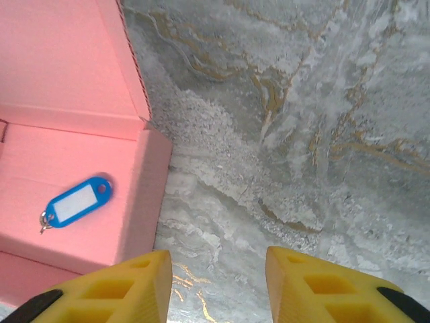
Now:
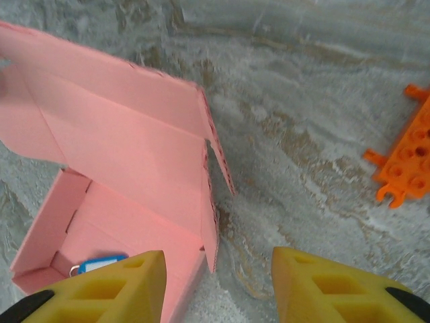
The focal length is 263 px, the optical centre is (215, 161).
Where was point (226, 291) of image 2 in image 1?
[188, 90]
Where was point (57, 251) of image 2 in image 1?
out of view
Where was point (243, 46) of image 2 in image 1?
out of view
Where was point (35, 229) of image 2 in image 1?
out of view
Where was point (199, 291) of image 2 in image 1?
[158, 106]
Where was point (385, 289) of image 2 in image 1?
on the gripper
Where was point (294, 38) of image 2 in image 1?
out of view
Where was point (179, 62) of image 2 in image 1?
out of view
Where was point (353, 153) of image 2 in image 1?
out of view
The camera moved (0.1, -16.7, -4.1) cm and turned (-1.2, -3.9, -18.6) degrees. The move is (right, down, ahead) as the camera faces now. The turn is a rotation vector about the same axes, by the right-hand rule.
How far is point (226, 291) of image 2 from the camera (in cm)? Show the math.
In image 1: (188, 90)
Lens distortion: small
Corrected for the turn = (188, 90) rotated by (1.2, 3.9, 18.6) degrees = (231, 82)
Parallax in y = 82 - 291 = -209 px
Pixels from centre = 82 - 161 = -79 px
Depth = (focal length × move down - pixels from centre × move ahead) / parallax = (263 × (-16.7) - (-79) × (-4.1)) / (-209) = (-4392.1 - 323.9) / (-209) = -4716 / (-209) = 22.6 cm
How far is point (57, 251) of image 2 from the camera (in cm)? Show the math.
In image 1: out of view, so can't triangulate
Depth by eye ≈ 26.8 cm
